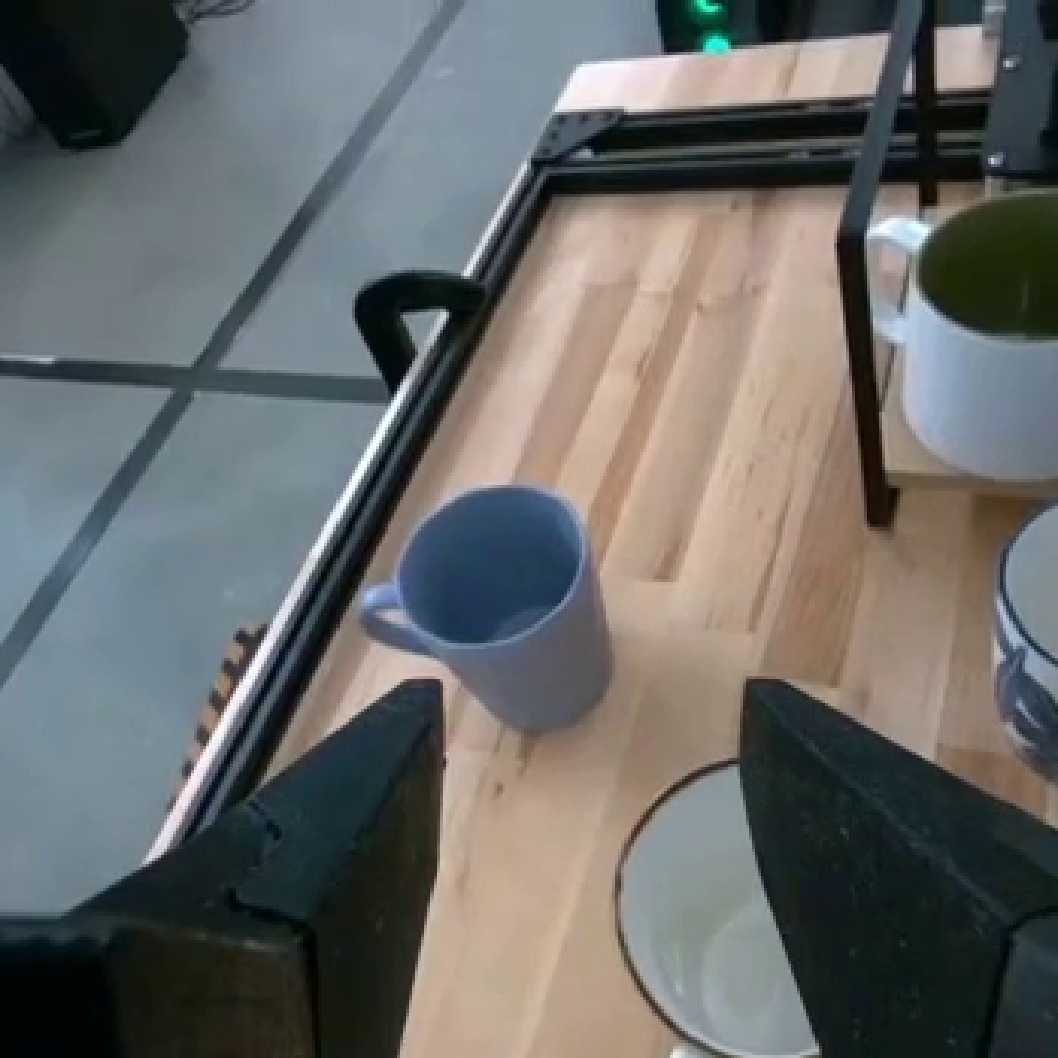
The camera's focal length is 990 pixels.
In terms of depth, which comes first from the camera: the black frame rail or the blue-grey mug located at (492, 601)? the black frame rail
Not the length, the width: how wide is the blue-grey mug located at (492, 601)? 4.3 in
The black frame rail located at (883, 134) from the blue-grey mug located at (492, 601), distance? 10.5 in
